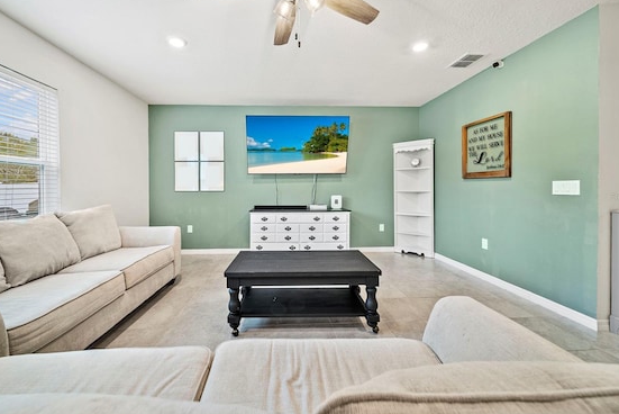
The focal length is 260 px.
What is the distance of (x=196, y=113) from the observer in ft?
13.3

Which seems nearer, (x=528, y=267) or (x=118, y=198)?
(x=528, y=267)

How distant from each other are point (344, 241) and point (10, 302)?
135 inches

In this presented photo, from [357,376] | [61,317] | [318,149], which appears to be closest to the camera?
[357,376]

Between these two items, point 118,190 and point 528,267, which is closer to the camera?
point 528,267

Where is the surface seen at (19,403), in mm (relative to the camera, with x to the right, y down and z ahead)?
(-416, 279, 354)

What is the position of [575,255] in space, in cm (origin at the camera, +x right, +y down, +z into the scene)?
(215, 38, 231)

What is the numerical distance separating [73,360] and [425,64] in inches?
144

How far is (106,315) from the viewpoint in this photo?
174cm

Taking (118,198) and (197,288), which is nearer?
(197,288)

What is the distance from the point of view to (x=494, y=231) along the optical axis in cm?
311

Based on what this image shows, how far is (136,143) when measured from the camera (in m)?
3.66

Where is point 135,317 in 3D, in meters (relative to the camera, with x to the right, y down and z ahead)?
(-1.47, 0.92, 2.12)

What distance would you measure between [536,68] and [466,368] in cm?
319

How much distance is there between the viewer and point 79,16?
189 centimetres

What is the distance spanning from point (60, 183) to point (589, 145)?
184 inches

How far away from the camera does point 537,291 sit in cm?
262

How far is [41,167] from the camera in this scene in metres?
2.25

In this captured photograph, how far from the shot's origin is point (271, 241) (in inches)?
154

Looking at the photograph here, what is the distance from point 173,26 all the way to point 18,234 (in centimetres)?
198

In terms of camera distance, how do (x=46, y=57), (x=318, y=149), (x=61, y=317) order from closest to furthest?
1. (x=61, y=317)
2. (x=46, y=57)
3. (x=318, y=149)

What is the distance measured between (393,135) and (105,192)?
4.36 metres

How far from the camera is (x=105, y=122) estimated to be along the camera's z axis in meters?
3.01
